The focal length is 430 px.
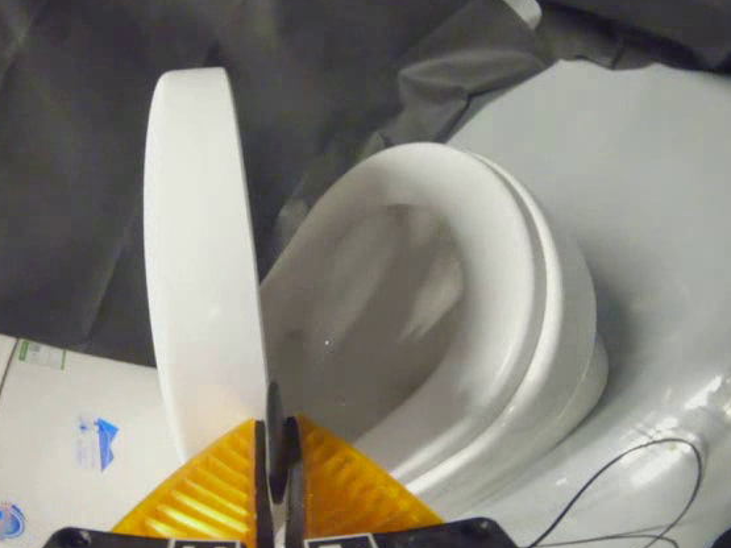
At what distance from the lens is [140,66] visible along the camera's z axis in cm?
67.3

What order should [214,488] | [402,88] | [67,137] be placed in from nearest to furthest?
[214,488]
[67,137]
[402,88]

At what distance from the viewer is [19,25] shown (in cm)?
47.5

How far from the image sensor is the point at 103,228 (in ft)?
2.626

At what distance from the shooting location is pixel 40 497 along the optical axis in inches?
10.96

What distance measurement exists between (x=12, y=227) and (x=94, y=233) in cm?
19.7

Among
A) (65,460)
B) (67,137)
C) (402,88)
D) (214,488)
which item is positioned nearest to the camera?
(214,488)

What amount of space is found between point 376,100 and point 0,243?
96.1 cm

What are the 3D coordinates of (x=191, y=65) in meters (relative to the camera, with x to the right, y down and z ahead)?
(-0.341, -0.503, 0.729)

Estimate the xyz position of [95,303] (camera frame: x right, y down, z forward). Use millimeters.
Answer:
(-636, 91, 865)

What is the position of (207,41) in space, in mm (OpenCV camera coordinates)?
(-304, -561, 715)

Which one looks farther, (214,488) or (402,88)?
(402,88)

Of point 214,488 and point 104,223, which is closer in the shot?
point 214,488

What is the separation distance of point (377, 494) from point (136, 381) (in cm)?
52.0

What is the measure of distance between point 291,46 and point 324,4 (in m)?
0.138

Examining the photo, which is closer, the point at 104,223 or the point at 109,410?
the point at 109,410

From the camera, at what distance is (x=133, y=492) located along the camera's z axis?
0.359 metres

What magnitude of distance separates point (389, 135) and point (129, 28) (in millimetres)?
677

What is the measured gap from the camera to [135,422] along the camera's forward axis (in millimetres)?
445

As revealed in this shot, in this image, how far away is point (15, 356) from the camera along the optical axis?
398mm

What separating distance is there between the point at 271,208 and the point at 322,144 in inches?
8.71

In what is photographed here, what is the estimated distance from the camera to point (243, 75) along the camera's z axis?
0.792 m

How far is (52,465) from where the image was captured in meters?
0.321
